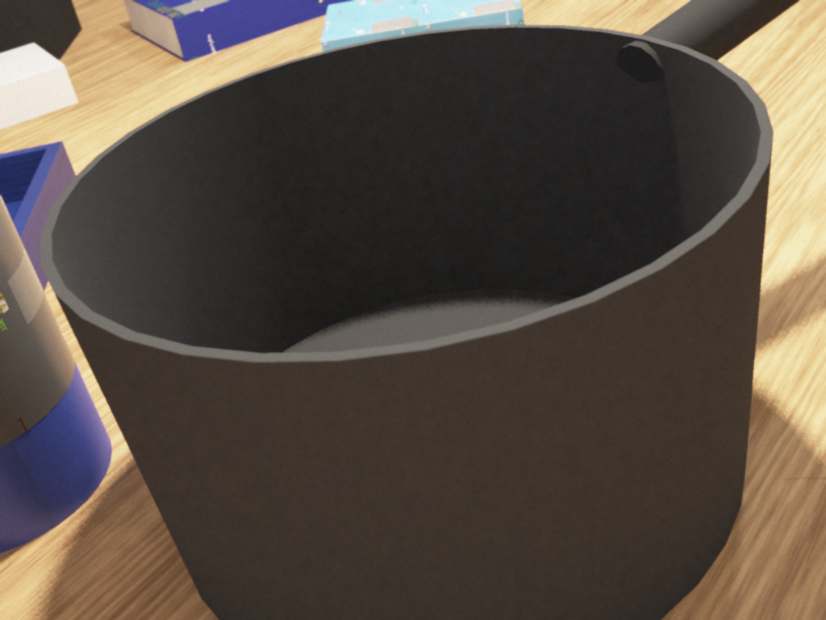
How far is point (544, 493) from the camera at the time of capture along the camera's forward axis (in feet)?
0.688

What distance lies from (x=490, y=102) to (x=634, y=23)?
35.6cm

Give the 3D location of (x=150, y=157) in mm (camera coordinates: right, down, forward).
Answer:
(-88, -51, 315)

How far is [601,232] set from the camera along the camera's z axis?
35.9 cm

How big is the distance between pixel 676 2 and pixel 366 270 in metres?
0.414

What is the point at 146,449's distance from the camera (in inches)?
9.24

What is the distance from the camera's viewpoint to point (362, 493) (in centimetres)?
20.5

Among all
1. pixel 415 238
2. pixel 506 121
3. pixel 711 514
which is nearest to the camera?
pixel 711 514

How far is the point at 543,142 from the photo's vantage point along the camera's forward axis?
13.93 inches

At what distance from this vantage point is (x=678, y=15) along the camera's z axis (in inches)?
12.18

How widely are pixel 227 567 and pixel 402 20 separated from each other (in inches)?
14.96

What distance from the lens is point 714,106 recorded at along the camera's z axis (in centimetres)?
28.0

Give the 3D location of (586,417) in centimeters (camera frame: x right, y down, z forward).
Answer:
(3.7, 2.3, 20.2)

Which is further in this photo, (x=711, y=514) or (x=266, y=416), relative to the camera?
(x=711, y=514)

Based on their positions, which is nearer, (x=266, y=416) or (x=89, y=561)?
(x=266, y=416)

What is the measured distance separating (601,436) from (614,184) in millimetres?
158

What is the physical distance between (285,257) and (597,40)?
0.472 feet

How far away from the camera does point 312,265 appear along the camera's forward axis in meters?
0.381

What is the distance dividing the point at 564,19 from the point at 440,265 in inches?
14.50

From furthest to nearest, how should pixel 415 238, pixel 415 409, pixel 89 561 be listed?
1. pixel 415 238
2. pixel 89 561
3. pixel 415 409

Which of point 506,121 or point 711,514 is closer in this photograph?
point 711,514

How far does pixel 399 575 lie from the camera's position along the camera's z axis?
220mm

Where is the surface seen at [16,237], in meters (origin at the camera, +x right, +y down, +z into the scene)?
(-0.130, -0.024, 0.307)
